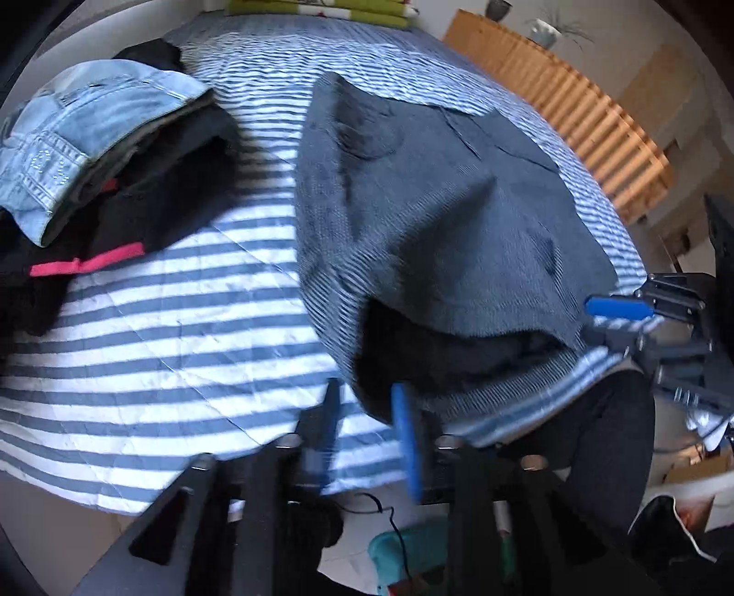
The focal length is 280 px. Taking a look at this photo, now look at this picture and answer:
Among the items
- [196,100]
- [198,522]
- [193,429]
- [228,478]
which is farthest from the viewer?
[196,100]

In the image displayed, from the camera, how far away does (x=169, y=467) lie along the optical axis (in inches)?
4.82

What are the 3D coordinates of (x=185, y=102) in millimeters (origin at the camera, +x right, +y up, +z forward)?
(-186, 216, 185)

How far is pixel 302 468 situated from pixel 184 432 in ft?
0.39

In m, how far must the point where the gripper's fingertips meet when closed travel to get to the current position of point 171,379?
0.12

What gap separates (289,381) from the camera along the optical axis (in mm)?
167

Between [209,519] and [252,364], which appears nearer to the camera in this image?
[209,519]

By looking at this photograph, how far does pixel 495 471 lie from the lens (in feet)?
0.21

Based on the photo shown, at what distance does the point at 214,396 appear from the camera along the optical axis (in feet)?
0.49

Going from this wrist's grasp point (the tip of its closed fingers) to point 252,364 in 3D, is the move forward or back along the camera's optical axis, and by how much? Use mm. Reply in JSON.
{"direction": "forward", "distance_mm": 34}

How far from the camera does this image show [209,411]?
0.476ft

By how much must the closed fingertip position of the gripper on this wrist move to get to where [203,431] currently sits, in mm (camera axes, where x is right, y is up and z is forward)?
(-97, -36, 9)

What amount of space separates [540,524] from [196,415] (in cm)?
17.4

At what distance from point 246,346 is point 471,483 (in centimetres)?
15.2

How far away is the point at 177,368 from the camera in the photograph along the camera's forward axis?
0.486ft

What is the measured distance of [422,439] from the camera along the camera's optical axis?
0.266 ft

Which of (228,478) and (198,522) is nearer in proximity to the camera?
(198,522)

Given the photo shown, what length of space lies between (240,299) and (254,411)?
0.245 ft

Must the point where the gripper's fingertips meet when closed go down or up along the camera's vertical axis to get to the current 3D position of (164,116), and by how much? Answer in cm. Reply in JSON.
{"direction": "up", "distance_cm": 22.9}

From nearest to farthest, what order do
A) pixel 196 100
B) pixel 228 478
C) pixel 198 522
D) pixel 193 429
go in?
pixel 198 522 < pixel 228 478 < pixel 193 429 < pixel 196 100

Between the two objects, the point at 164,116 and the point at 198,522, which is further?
the point at 164,116

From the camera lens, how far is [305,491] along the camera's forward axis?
0.06m

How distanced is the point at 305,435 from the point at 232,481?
27 millimetres

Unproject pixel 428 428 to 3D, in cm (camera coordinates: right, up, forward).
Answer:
(2.0, -3.9, 8.7)

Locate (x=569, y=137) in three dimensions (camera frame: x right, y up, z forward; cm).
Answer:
(71.7, 61.7, 66.4)

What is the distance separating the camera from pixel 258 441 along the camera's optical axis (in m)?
0.15

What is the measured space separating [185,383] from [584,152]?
113.8 cm
